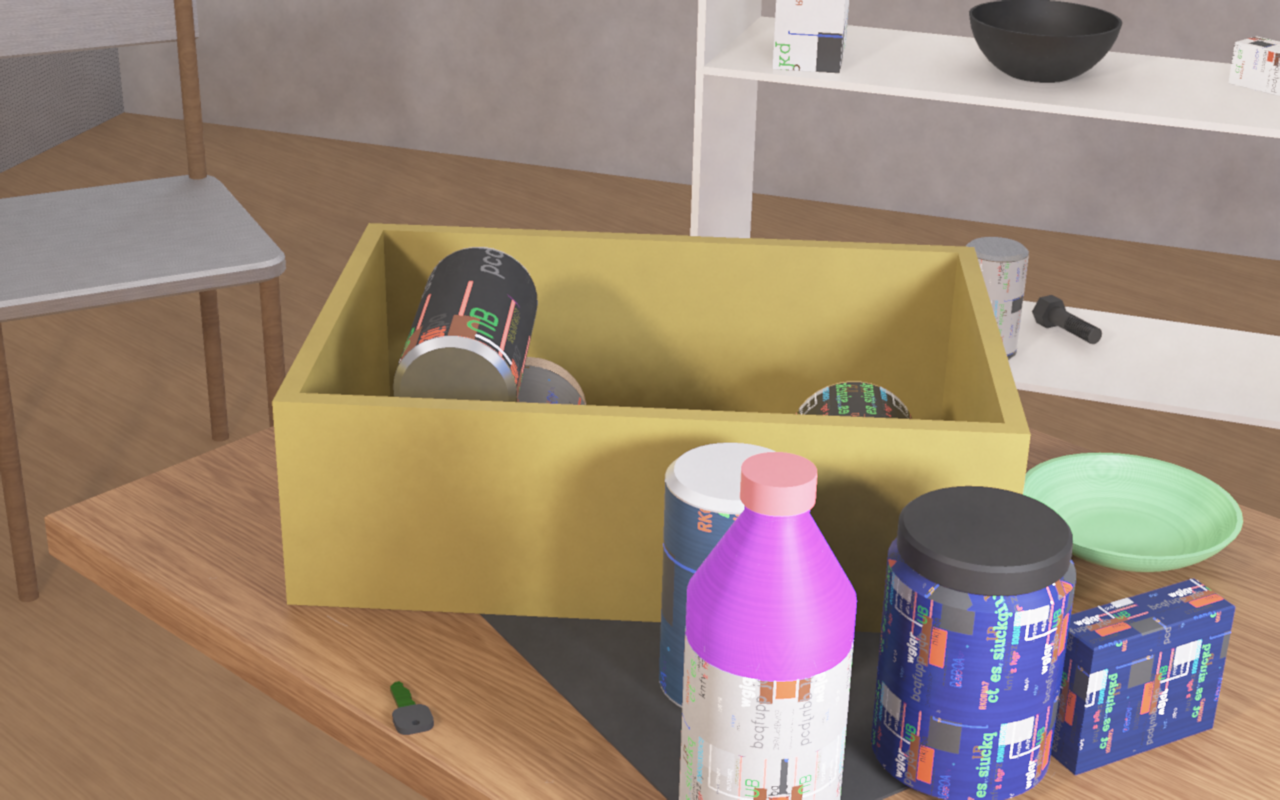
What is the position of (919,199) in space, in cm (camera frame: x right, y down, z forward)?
(62.8, -45.1, 415.8)

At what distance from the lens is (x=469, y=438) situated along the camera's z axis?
0.937 meters

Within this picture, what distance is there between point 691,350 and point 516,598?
0.265 metres

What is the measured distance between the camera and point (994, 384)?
3.183ft

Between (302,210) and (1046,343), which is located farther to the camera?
(302,210)

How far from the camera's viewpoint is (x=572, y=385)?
1095 millimetres

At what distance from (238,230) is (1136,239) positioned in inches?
84.43

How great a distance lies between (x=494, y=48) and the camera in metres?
4.338

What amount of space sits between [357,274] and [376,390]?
0.315 ft

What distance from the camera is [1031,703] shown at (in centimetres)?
82.0

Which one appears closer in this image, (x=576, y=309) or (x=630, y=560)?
(x=630, y=560)

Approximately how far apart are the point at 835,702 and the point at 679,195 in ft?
11.649

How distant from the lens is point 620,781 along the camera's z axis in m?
0.858

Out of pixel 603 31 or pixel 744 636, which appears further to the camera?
pixel 603 31

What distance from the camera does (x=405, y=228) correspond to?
1.161m

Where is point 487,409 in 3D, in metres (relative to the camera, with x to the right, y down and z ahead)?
(-0.077, 0.005, 0.931)

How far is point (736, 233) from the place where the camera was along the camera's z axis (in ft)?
7.035
